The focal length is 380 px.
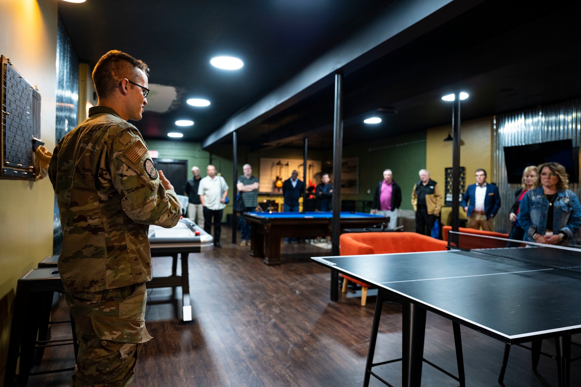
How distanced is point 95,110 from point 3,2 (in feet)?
3.39

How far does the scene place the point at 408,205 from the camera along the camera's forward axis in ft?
33.4

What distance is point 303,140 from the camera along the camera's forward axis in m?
11.4

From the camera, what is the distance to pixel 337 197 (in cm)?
425

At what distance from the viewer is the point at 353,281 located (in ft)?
14.1

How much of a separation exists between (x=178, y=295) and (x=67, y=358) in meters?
1.69

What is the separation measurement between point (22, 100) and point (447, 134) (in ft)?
28.1

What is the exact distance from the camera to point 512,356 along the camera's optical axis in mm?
2713

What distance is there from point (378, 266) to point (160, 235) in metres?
2.06

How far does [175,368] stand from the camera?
2479 millimetres

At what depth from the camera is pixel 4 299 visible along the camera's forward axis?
2.02 meters

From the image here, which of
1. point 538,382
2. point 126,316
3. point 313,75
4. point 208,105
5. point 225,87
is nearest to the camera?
point 126,316

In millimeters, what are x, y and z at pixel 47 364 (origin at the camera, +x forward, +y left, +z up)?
(2512, 1615, -1136)

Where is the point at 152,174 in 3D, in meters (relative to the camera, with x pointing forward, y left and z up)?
(1.44, 0.53, 0.07)

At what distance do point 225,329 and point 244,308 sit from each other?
22.6 inches

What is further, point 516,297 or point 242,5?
point 242,5

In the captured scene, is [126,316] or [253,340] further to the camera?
[253,340]

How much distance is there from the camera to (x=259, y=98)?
259 inches

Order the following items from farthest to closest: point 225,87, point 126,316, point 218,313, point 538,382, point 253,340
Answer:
point 225,87
point 218,313
point 253,340
point 538,382
point 126,316

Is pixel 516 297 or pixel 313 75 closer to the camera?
pixel 516 297

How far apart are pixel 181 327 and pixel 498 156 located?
7.04 m

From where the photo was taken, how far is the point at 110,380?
1420 mm

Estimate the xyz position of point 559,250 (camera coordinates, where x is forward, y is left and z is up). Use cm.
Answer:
(264, -188, -40)
